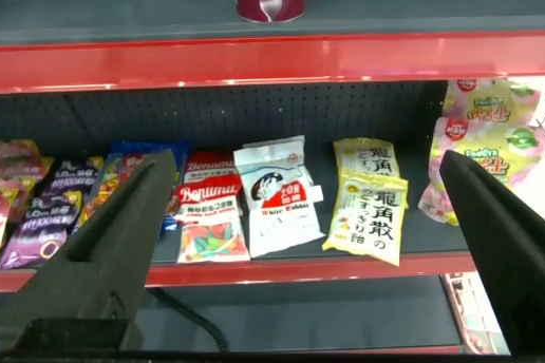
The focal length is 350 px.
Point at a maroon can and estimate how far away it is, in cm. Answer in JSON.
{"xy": [270, 2], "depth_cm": 30.2}
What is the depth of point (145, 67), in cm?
31.0
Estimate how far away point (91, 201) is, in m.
0.675
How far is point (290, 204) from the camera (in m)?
0.656
